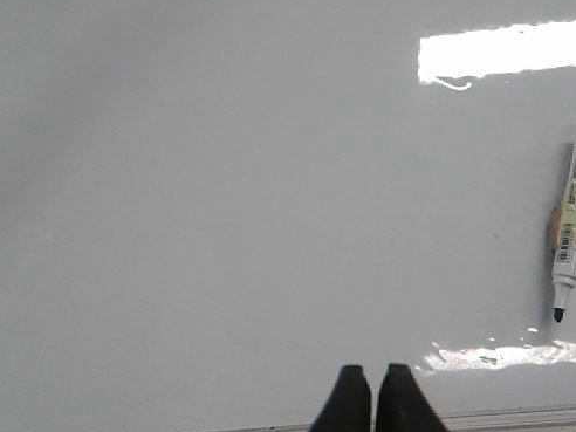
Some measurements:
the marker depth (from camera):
0.337 meters
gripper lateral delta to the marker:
right 0.121 meters
